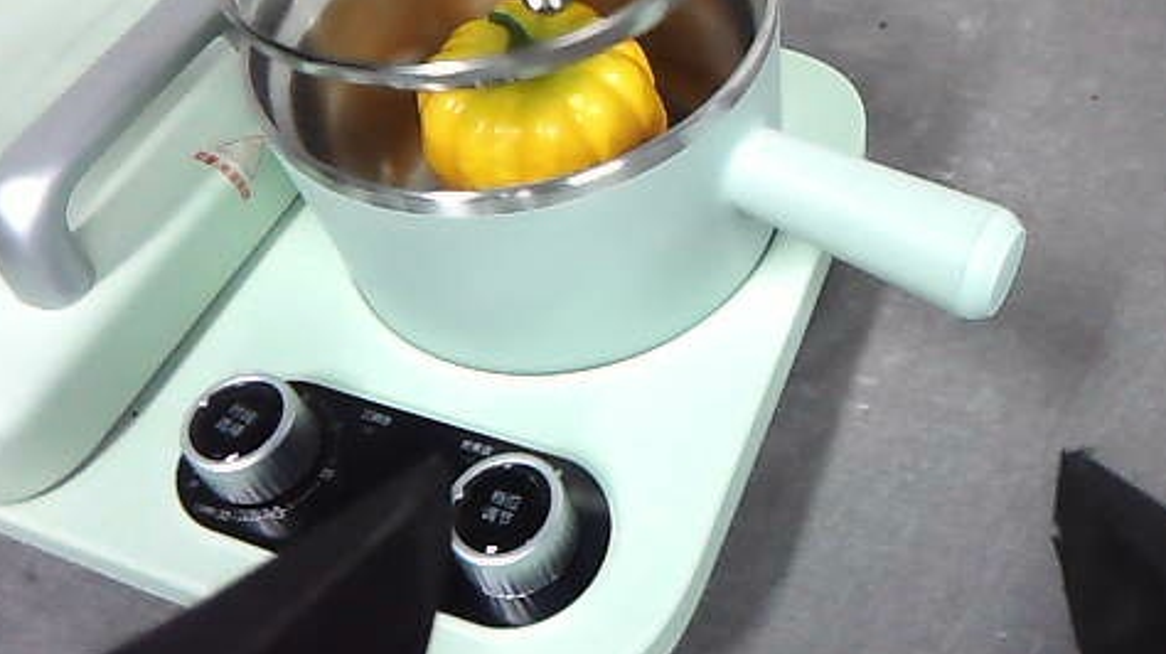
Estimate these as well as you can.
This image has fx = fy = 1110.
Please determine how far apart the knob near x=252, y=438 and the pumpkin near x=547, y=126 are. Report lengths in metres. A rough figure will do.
~0.12 metres

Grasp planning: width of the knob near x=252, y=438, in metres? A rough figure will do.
~0.04 metres

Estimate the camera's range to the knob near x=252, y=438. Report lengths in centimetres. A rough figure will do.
~31 centimetres

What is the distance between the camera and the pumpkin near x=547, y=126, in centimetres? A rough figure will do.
~35 centimetres

